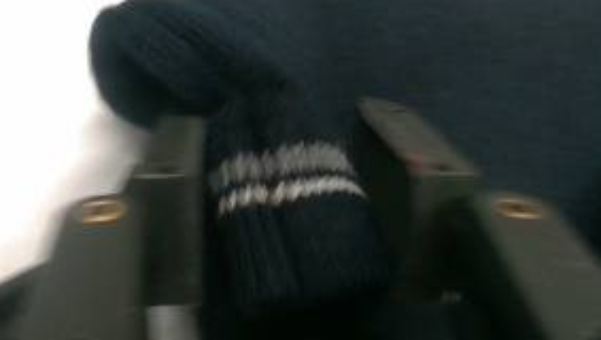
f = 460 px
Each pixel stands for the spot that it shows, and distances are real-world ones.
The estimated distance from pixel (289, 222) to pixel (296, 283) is 13 millimeters.
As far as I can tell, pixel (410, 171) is 87 millimeters from the camera.
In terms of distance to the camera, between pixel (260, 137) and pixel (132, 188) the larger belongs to pixel (260, 137).
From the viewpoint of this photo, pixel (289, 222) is 98 millimeters away.
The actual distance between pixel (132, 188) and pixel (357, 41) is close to 109 millimeters.
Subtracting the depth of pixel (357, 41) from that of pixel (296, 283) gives -70 millimeters.
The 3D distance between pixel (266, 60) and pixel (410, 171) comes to 49 millimeters.
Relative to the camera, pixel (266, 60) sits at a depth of 116 millimeters.
